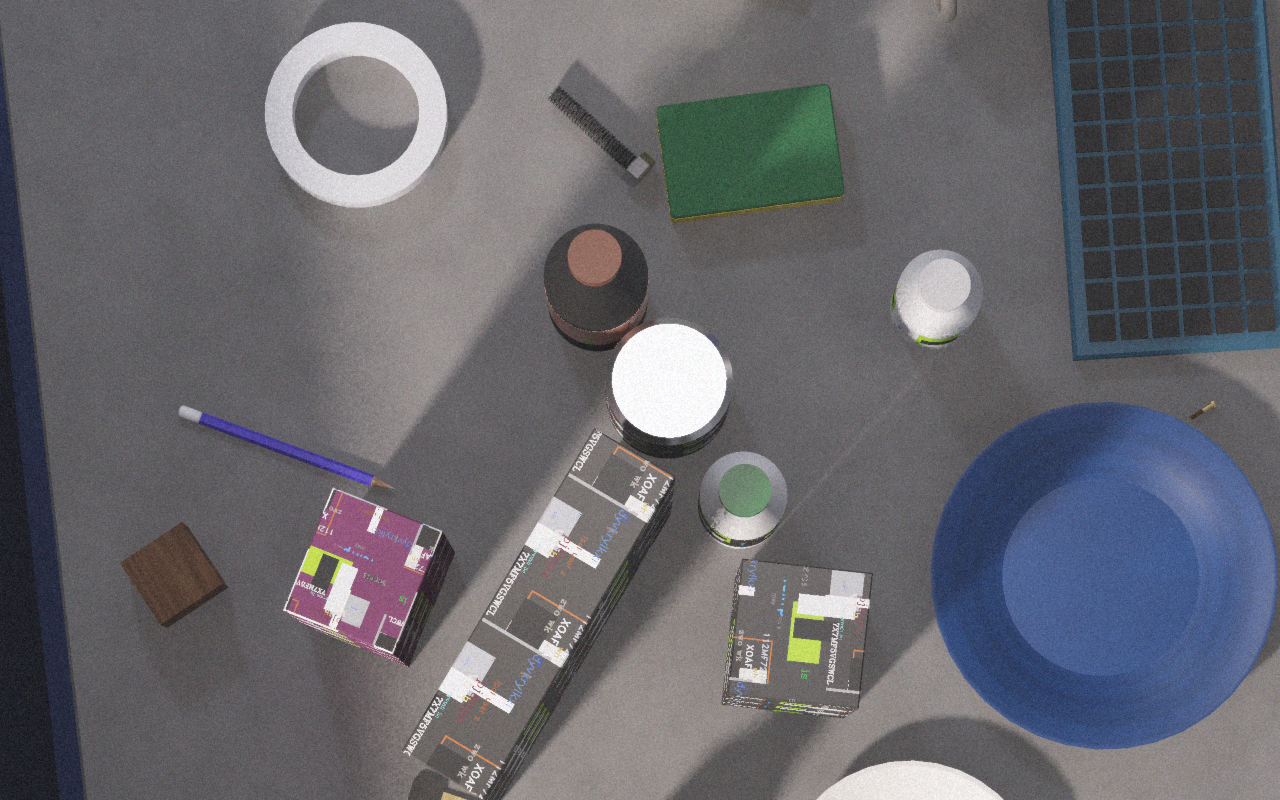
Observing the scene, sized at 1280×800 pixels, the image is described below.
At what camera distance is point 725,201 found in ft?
9.786

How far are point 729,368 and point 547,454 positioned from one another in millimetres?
157

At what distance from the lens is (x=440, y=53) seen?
301.9cm

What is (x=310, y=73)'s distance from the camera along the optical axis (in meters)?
3.007

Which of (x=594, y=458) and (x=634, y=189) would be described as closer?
(x=594, y=458)

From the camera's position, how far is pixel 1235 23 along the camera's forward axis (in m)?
3.004

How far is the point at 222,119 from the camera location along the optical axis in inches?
118.72

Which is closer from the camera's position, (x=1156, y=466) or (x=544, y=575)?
(x=544, y=575)

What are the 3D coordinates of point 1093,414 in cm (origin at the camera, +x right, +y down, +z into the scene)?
(27.0, 0.9, 297.8)

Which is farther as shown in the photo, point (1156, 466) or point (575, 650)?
point (1156, 466)

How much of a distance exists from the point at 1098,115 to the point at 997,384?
172mm

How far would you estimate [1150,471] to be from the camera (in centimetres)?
298.9

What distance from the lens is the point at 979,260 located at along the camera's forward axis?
300.8 cm

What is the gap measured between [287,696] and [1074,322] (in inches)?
20.46

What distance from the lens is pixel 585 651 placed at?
9.575ft

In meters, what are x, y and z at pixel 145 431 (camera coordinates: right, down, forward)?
(-0.296, 0.019, 2.999)

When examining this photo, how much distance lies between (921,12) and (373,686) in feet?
1.714
